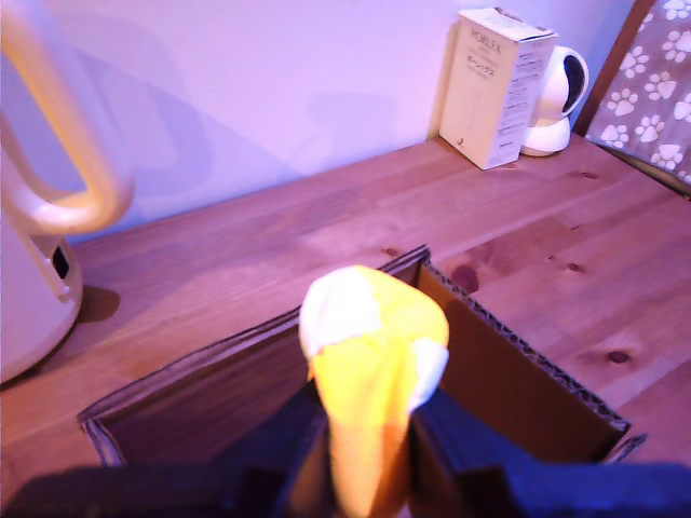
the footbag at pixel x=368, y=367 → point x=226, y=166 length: 44 cm.
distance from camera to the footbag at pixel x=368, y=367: 9 cm.
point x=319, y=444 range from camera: 9 cm.
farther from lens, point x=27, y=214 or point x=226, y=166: Point x=226, y=166.
